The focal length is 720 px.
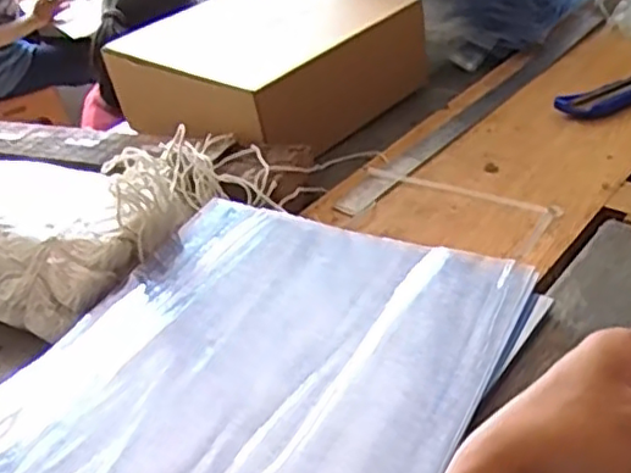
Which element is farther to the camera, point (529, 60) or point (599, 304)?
point (529, 60)

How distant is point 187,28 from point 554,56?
1.440ft

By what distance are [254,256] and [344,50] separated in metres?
0.26

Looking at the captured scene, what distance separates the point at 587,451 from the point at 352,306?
0.20 metres

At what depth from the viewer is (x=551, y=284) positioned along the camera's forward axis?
0.52 metres

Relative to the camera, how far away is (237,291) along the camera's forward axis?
20.56 inches

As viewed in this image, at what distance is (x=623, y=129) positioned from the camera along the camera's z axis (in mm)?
686

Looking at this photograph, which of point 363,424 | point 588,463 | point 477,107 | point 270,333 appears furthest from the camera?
point 477,107

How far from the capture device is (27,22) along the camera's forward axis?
229.6 centimetres

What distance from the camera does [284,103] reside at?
2.260ft

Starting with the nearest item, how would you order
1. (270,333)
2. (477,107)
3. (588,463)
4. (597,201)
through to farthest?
(588,463), (270,333), (597,201), (477,107)

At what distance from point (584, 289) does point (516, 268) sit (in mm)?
52

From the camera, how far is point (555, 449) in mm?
314

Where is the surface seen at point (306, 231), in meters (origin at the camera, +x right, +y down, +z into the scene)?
(-0.007, -0.004, 0.575)

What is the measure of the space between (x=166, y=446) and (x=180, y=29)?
1.912ft

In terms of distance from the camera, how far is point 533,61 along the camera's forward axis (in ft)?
2.77

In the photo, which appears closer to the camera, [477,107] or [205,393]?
[205,393]

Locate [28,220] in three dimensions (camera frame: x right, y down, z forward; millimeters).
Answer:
(-225, -13, 574)

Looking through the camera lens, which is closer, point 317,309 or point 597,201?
point 317,309

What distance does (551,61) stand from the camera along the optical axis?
84.1 centimetres

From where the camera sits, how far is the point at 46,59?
2.33 meters

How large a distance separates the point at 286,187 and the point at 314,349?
7.72 inches

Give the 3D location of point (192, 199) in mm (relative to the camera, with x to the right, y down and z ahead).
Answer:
(-108, -33, 636)
